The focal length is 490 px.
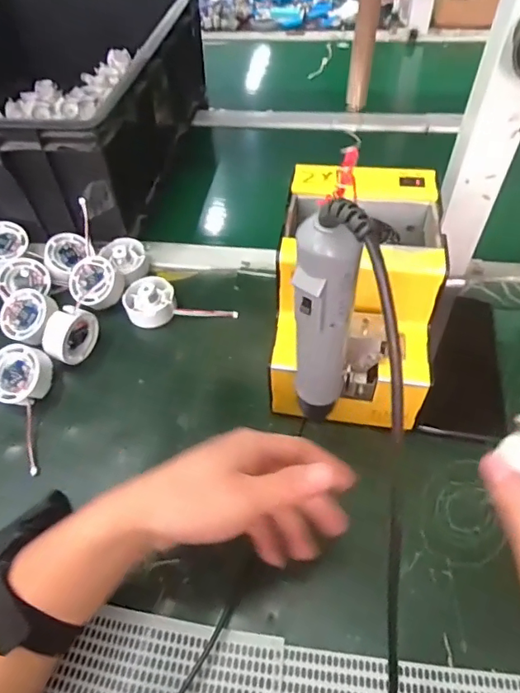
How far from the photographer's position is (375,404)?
16.63 inches

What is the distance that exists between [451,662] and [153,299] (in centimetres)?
39.3

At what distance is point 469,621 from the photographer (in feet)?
1.176

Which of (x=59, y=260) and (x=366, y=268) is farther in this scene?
(x=59, y=260)

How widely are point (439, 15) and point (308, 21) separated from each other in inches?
10.53

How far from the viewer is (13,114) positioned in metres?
0.726

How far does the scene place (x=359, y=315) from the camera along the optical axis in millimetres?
380

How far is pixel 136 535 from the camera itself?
0.299m

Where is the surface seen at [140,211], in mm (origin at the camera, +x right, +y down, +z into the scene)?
(-154, -174, 619)

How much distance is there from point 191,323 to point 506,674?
0.386 meters

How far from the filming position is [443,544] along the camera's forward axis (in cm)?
38.8

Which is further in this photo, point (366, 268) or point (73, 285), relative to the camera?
point (73, 285)

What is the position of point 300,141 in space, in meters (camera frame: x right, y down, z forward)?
(0.093, -0.480, 1.125)

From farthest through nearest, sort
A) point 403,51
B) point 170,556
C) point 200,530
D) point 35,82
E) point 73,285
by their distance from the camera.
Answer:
point 403,51, point 35,82, point 73,285, point 170,556, point 200,530

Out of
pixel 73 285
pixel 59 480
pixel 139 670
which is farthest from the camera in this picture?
pixel 73 285

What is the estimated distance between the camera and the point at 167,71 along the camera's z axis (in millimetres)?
667

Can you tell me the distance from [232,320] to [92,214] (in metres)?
0.213

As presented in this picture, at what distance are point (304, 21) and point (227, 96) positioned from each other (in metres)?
0.249

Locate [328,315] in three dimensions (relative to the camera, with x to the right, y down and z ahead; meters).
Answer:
(0.036, -0.017, 0.267)

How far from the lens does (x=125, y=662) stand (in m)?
0.343

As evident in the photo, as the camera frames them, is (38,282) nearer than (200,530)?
No

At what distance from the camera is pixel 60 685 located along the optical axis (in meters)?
0.329

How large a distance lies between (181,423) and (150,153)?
373 mm
